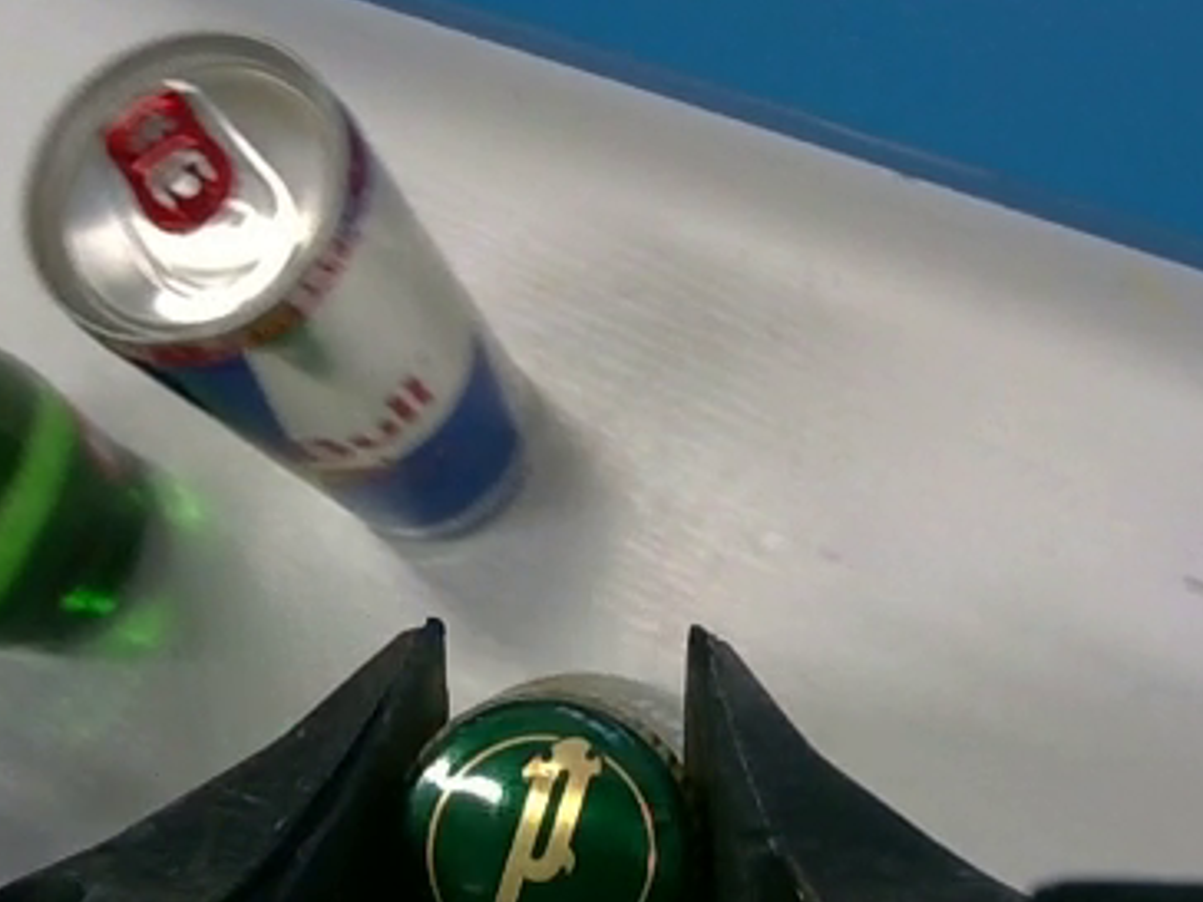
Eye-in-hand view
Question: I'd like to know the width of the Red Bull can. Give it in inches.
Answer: Probably around 2.0 inches.

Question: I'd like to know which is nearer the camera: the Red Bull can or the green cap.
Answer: That would be the green cap.

